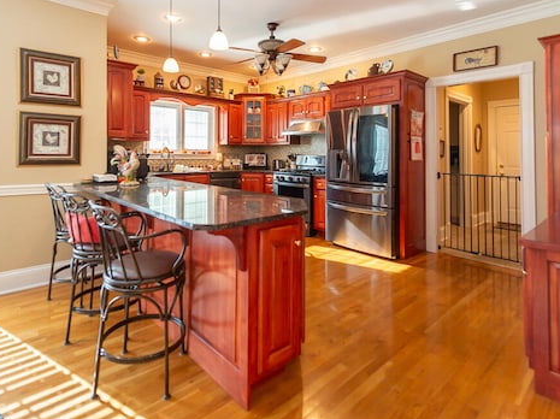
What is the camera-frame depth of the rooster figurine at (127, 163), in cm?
316.8
